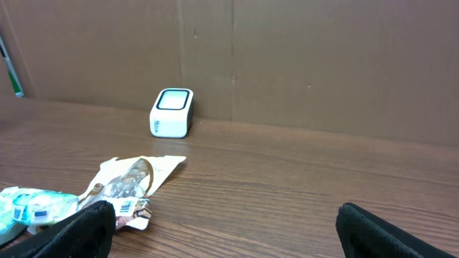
[INFO] the barcode at (128,203) side relative to gripper (left/right): left
[INFO] the barcode at (128,203) range from camera (centimeters): 30.7
